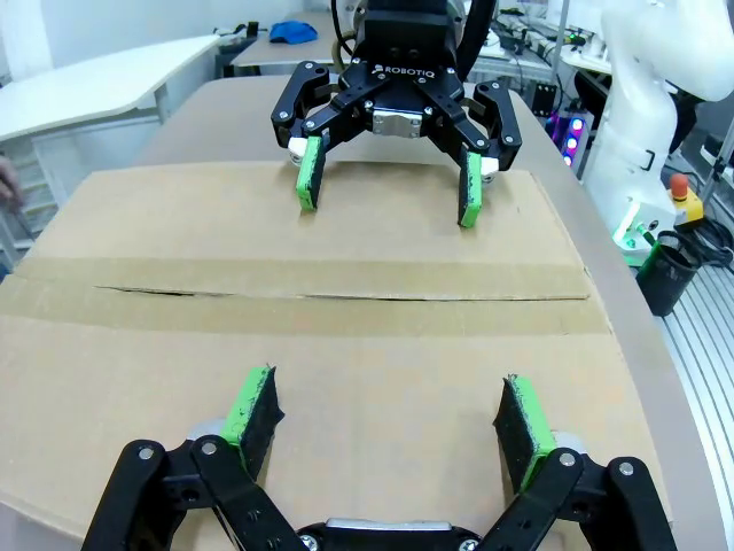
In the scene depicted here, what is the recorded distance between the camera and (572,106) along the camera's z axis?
5.920 feet

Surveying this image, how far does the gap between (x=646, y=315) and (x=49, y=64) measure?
1.872 metres

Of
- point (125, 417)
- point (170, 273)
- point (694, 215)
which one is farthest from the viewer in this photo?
point (694, 215)

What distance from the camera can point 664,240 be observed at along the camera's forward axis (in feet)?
1.715

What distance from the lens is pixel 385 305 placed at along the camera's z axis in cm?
18.1

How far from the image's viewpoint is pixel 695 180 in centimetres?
153.5

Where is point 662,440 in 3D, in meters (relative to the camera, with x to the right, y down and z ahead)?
(0.217, 0.116, 0.235)

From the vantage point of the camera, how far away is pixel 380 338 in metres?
0.171

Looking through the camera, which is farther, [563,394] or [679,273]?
[679,273]

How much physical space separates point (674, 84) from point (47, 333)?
2.233 ft

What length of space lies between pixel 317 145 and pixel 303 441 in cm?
16.2

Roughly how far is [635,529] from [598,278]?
13.18 inches

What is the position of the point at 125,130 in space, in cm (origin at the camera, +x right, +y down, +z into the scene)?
(-78.3, -49.0, 113.0)

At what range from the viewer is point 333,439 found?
135mm

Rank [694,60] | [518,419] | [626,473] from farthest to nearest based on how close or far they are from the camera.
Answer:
[694,60], [518,419], [626,473]

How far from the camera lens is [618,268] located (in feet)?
1.187

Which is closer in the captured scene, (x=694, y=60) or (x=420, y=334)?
(x=420, y=334)

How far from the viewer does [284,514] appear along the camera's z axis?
0.115m

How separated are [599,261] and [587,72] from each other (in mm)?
1687

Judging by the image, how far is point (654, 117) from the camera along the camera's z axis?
0.461m

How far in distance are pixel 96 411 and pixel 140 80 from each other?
36.00 inches

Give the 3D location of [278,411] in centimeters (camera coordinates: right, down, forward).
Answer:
(-3.1, 4.5, 13.9)
